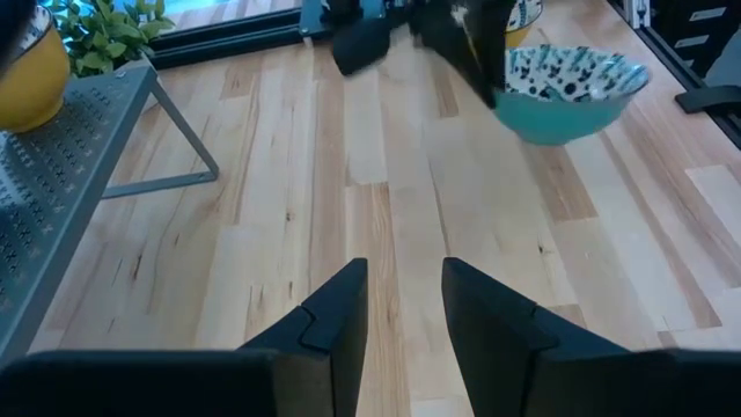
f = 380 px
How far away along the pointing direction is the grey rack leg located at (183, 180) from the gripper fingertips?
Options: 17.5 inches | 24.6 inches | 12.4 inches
12.4 inches
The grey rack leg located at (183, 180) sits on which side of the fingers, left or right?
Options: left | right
left
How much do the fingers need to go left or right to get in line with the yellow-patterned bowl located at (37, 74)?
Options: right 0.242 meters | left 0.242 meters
left 0.242 meters
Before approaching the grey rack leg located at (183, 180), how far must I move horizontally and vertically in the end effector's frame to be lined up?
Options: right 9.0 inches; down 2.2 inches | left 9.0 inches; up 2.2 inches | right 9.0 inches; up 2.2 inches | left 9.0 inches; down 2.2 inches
left 9.0 inches; down 2.2 inches
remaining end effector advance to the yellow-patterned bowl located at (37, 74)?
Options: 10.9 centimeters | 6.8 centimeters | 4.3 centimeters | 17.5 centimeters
17.5 centimeters
